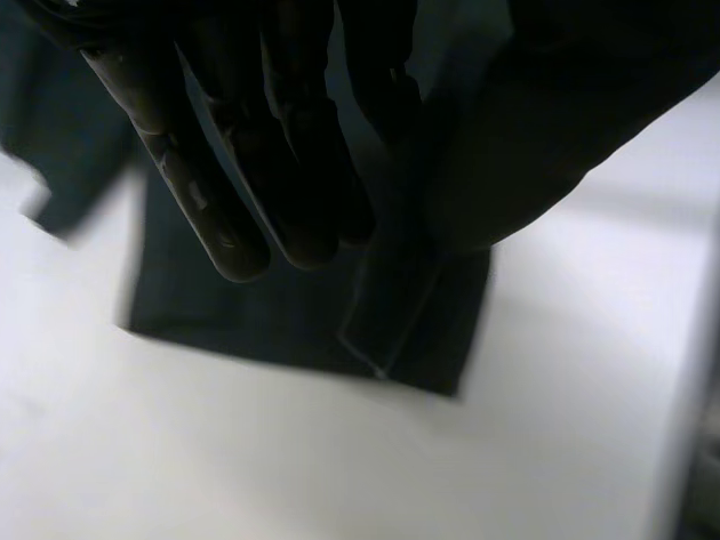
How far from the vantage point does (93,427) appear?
11.36 inches

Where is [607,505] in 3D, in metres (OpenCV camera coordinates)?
(0.121, 0.116, 0.217)

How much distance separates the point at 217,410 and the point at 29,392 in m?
0.141

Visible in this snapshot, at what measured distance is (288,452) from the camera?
25.9cm

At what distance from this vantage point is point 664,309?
0.237m

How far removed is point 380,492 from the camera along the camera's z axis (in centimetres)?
24.1

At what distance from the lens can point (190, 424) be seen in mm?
278

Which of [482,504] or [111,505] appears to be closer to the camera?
[482,504]

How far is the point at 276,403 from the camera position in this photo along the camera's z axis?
27.1 cm

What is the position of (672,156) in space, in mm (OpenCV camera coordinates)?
(184, -67, 262)

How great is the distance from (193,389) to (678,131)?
33.8cm

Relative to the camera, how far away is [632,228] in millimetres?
253

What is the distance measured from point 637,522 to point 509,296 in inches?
4.91

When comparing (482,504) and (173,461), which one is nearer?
(482,504)

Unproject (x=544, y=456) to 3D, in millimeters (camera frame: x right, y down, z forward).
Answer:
(95, 96, 229)

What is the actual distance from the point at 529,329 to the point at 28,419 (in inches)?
12.88

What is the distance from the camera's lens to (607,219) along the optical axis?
0.845 ft

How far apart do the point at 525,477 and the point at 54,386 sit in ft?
1.000

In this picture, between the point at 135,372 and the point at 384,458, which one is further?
the point at 135,372

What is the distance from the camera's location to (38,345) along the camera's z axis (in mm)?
318

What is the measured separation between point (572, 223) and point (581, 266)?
0.089ft
